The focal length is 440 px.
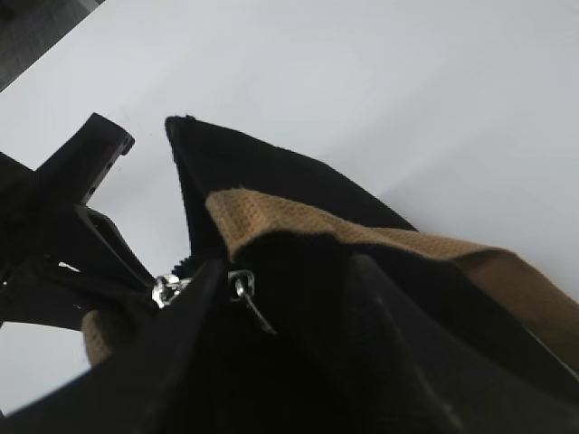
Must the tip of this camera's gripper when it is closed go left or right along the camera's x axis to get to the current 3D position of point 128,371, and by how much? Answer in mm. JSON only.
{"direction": "left", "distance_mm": 24}

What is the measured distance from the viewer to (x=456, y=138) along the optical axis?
30.7cm

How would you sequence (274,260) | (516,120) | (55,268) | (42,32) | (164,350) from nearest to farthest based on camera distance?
(164,350), (274,260), (55,268), (516,120), (42,32)

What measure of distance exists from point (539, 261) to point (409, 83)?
0.161 metres

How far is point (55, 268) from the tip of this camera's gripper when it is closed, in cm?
13.1

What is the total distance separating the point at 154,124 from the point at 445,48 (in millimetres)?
291

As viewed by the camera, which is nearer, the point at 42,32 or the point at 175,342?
the point at 175,342

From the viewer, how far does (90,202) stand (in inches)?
18.09

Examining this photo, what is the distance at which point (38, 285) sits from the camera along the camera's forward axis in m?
0.195

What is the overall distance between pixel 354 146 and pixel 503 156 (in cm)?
10.5

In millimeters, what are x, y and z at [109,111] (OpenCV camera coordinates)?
(-207, -102, 510)

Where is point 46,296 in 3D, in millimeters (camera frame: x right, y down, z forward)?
(-109, 42, 198)

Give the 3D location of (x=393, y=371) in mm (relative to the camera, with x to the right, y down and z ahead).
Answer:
(18, 31, 81)

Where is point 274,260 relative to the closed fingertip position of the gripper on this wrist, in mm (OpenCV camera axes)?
(-4, -7, 14)

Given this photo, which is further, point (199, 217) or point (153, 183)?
point (153, 183)

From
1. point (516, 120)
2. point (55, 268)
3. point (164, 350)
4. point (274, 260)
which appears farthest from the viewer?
point (516, 120)

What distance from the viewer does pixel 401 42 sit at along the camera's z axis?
36.2 centimetres

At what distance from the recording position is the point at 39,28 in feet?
5.573

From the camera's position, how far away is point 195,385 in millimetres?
85

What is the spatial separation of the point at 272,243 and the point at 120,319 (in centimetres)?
6.9

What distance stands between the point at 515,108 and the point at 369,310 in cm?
25.5

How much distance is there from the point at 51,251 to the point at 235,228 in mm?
122

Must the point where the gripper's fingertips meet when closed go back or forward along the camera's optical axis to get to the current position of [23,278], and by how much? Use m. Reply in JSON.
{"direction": "forward", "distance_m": 0.072}

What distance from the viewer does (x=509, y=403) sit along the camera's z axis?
61 mm

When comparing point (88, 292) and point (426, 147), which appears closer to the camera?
point (88, 292)

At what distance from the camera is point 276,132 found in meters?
0.385

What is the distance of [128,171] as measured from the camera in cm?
45.3
